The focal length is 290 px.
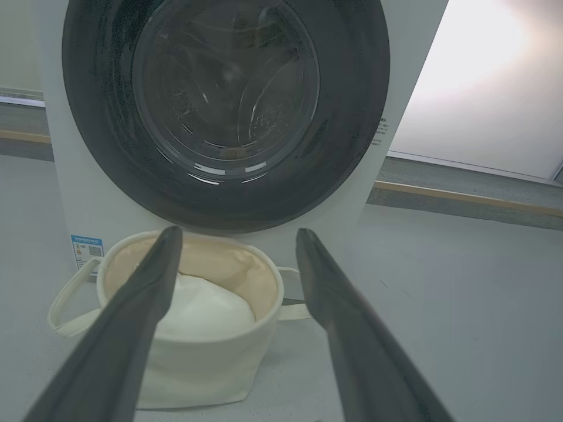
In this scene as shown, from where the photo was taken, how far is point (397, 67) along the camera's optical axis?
45.5 centimetres

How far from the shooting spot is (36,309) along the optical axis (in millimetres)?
575

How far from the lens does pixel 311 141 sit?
1.597 ft

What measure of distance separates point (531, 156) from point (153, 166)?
1963mm

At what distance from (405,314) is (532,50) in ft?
4.446

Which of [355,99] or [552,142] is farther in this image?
[552,142]

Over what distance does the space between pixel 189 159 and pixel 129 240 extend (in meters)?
0.193

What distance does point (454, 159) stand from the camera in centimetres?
162.2

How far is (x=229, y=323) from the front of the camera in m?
0.554

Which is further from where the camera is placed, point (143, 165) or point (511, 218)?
point (511, 218)

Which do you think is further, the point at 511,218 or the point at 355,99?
the point at 511,218

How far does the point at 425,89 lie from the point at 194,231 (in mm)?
1312

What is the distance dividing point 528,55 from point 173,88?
5.312ft

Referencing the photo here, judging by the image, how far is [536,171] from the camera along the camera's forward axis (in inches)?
67.60

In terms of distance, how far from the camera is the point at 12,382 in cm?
44.9

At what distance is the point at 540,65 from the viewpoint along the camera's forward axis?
1.366 m

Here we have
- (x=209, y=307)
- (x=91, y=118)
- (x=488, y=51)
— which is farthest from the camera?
(x=488, y=51)

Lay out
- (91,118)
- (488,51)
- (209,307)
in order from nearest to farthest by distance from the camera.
1. (91,118)
2. (209,307)
3. (488,51)

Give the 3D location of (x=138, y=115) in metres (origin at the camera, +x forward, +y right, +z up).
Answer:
(0.460, -0.242, 0.163)

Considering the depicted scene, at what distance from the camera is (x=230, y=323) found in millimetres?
555

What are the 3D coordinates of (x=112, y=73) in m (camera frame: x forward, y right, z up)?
(0.400, -0.255, 0.208)

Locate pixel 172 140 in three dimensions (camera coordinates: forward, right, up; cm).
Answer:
(51.3, -20.2, 13.1)

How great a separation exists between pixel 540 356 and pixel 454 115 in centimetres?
109.9
